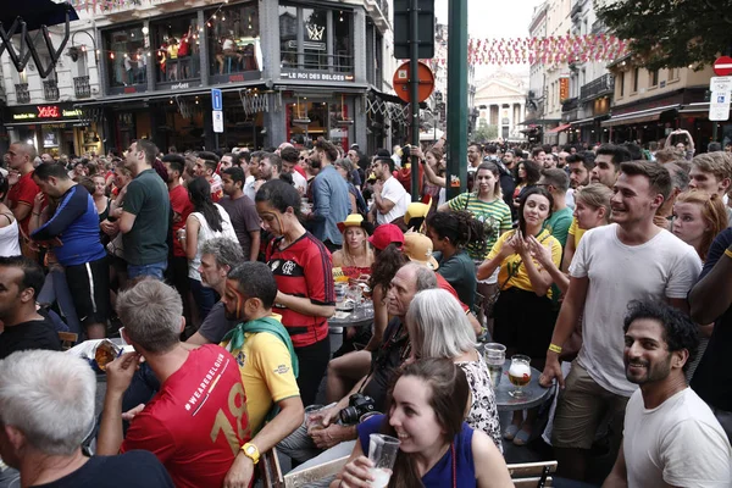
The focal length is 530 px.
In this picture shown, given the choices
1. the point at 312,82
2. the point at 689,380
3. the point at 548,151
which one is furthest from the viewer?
the point at 312,82

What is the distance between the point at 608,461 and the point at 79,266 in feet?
15.9

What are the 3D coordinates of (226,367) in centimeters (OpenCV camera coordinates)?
(-61, 54, 232)

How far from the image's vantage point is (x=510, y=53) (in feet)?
83.8

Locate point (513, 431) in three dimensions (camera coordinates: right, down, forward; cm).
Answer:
(112, 143, 405)

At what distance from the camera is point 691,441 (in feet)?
6.56

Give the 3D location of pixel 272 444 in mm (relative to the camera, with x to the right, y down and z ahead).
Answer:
(-412, 886, 2338)

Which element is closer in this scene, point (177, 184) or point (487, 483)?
point (487, 483)

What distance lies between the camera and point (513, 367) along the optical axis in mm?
3119

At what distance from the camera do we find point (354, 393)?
10.2 feet

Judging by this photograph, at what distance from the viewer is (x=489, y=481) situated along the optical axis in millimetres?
1845

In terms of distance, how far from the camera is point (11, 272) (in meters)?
3.11

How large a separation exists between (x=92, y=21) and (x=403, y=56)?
23.6 metres

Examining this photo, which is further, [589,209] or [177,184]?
[177,184]

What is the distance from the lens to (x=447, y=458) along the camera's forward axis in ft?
6.07

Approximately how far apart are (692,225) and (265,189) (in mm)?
2791

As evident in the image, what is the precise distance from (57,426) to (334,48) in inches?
874

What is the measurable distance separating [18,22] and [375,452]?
577 centimetres

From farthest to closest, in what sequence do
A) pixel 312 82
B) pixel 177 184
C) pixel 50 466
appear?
pixel 312 82 → pixel 177 184 → pixel 50 466

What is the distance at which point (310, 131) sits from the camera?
857 inches

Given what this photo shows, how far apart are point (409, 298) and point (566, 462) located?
1.41 m

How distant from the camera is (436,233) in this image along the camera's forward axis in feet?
13.4

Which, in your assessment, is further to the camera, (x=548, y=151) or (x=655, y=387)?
(x=548, y=151)
